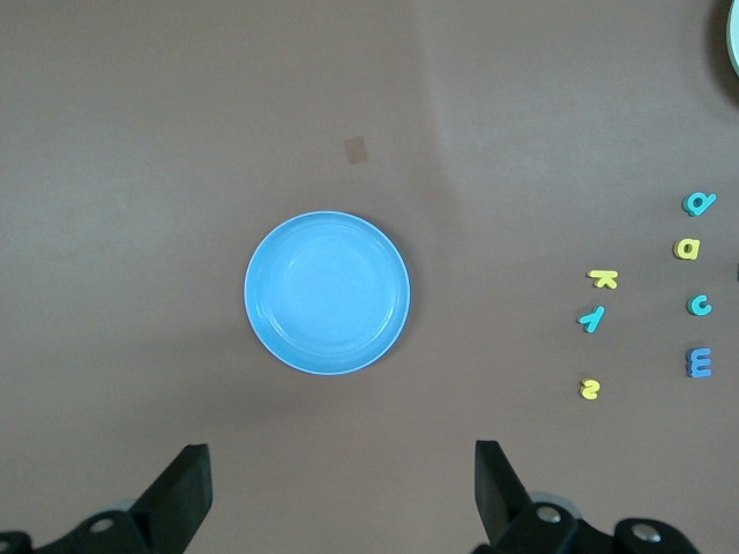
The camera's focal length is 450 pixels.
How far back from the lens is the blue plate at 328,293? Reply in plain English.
The distance from the camera to the blue plate at 328,293 comes out to 0.553 m.

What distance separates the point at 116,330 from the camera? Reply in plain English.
The distance between the lens and the point at 116,330 is 0.569 m.

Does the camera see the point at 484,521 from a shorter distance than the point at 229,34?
yes

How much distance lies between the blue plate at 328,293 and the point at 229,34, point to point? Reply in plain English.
The 3D distance between the blue plate at 328,293 and the point at 229,34 comes to 0.329 m.

